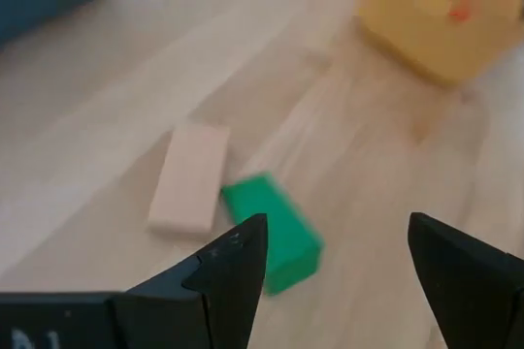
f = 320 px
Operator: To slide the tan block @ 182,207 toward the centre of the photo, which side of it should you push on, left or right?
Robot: left
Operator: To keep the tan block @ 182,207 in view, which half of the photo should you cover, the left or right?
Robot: right
